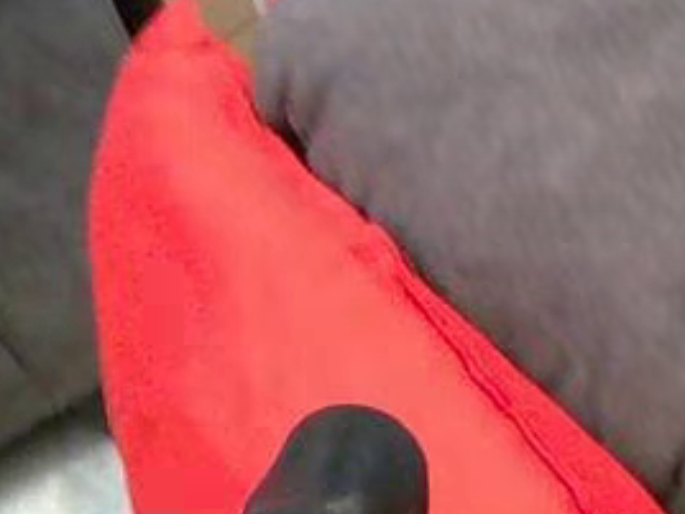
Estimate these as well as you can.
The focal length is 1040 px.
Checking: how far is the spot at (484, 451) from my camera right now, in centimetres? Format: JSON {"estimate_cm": 22.9}
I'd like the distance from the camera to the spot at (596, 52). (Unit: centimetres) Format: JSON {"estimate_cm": 26.9}
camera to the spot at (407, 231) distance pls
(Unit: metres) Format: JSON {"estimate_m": 0.296}
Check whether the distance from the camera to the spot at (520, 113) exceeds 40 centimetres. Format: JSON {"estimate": false}
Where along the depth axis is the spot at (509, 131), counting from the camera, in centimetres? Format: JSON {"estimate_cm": 27.4}
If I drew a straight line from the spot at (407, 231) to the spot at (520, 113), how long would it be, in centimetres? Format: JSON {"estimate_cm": 4.7}
